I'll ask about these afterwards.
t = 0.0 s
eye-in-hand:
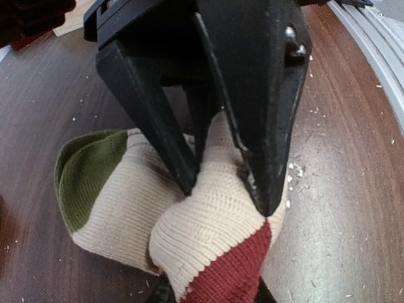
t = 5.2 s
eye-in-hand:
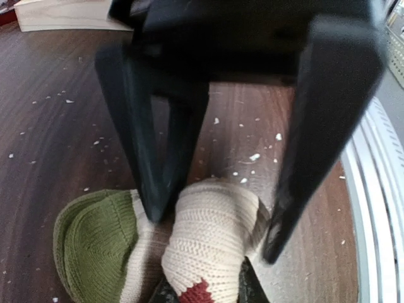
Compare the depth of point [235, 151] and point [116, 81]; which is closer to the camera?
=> point [116, 81]
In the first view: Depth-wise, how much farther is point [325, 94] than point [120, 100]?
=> 2.5 inches
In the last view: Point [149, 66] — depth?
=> 2.7 inches
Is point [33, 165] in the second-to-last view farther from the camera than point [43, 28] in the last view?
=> no
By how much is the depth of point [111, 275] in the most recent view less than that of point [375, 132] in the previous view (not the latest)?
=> 1.4 inches
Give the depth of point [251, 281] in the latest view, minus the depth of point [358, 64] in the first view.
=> -3.2 inches
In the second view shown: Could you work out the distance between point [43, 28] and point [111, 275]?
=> 12.2 inches
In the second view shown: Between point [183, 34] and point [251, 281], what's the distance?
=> 3.5 inches
